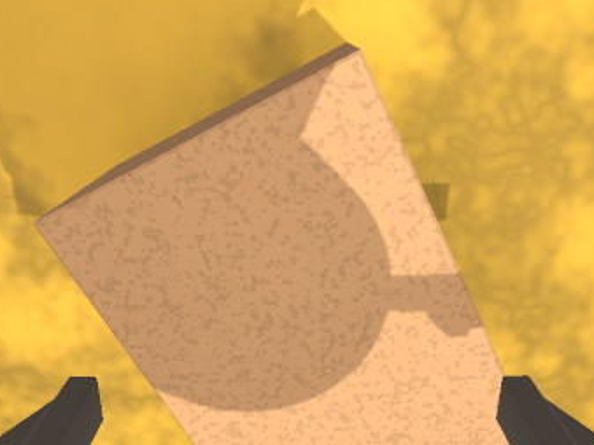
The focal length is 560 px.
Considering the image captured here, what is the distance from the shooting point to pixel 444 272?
0.432 feet

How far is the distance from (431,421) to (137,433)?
0.432 feet

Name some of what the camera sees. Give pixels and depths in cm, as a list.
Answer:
- box (291, 281): 13.4 cm

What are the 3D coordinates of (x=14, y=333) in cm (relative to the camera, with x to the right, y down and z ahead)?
(-10.6, 4.2, 21.1)

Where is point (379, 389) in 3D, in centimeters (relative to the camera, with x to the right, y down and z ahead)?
(2.2, 4.4, 14.3)

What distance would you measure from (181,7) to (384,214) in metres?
0.094

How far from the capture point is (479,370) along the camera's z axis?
14.0 cm

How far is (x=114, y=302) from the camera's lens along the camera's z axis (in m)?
0.137

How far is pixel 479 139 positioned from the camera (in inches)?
7.13

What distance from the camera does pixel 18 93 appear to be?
182 mm

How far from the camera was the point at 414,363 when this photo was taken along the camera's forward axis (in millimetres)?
140

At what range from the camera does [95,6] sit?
173 millimetres

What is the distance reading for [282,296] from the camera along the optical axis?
0.444ft
